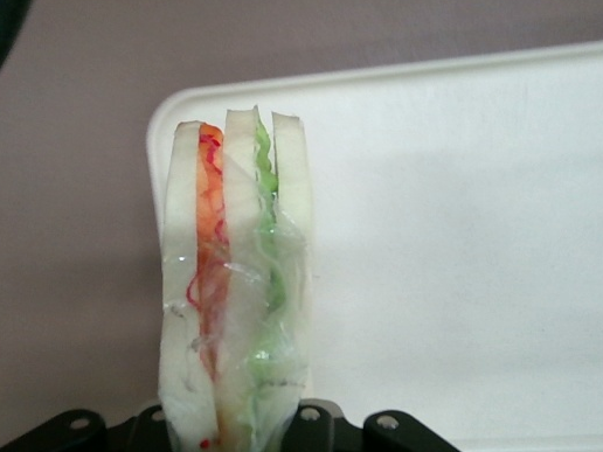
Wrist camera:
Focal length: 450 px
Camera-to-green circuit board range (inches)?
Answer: I don't see any green circuit board in this image.
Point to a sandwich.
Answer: (237, 298)
